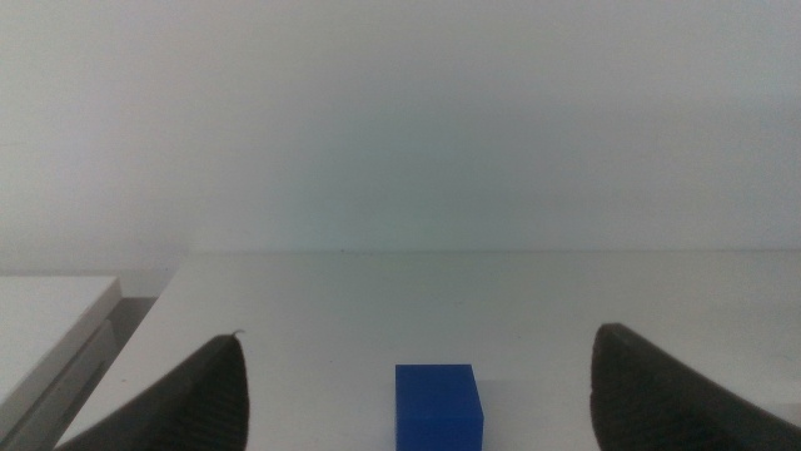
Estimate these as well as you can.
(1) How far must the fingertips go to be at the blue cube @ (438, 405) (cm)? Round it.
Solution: approx. 23 cm
